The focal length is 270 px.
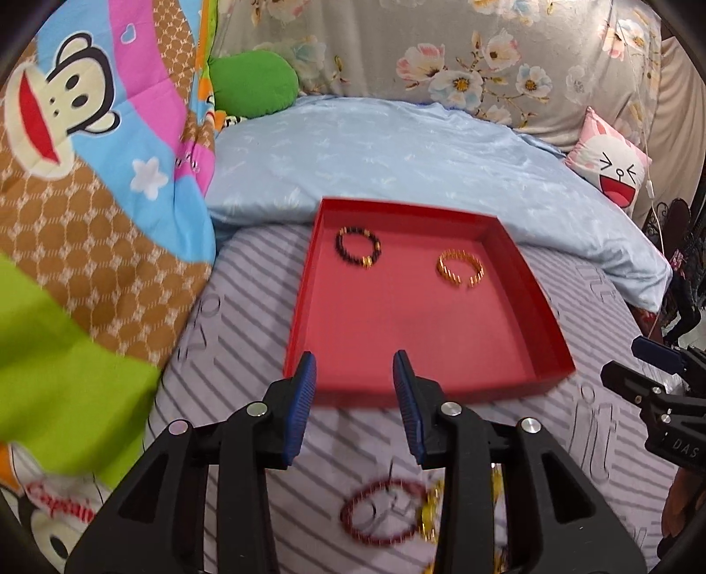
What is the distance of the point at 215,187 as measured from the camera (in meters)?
0.352

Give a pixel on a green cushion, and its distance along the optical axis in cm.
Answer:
(251, 84), 61.8 cm

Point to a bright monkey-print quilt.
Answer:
(102, 186)

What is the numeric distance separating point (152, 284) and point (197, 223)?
0.338 feet

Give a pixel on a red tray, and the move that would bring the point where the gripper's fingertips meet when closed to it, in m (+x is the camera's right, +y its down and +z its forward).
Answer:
(305, 282), offset (-0.041, -0.039, 0.103)

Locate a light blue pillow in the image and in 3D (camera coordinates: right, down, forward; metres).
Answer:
(419,146), at (0.149, -0.314, 0.536)

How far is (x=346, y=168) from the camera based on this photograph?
1.341 feet

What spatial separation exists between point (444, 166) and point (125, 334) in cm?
55.4

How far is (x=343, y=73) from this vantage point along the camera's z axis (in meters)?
0.770

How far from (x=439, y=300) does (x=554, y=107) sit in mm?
1151

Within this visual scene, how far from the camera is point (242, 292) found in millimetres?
270

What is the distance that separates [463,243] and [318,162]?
26.6 centimetres

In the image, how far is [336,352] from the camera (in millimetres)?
231

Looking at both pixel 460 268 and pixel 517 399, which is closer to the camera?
pixel 517 399

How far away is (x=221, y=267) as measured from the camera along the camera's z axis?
294 mm

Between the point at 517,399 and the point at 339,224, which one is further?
the point at 339,224

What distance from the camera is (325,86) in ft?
2.663

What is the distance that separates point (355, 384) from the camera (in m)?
0.211

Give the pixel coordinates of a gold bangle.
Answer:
(443, 267)

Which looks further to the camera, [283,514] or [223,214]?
[223,214]

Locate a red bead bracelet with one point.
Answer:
(348, 517)

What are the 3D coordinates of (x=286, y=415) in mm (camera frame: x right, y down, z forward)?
(-21, 40, 76)

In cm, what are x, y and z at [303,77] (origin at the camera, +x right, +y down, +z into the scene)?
(-18.5, -77.9, 77.5)
